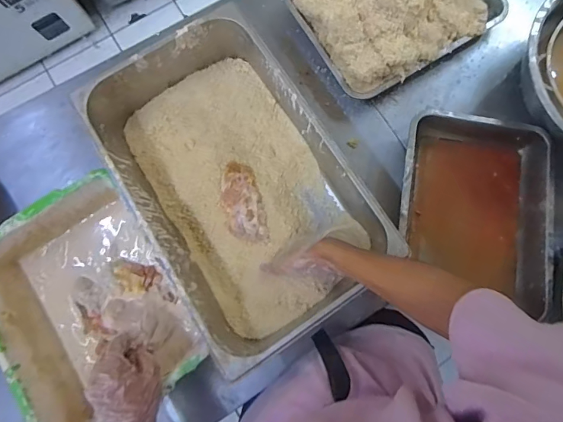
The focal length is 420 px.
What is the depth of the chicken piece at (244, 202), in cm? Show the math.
Edges: (232, 161), (251, 242)
Real size ≈ 15.3 cm
Size in pixels = √((251 − 232)² + (242 − 161)²) = 83 px
Depth = focal length × real size / size in pixels = 420 × 15.3 / 83 = 77.4 cm
